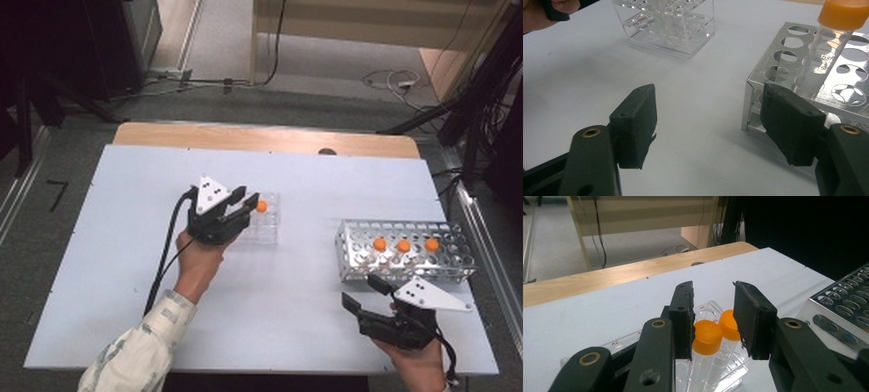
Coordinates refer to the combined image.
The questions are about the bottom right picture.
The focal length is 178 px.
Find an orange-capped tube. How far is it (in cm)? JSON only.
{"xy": [707, 337], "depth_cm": 9.5}
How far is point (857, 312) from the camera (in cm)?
22.3
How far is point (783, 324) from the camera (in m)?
0.069
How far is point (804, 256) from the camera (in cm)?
105.4
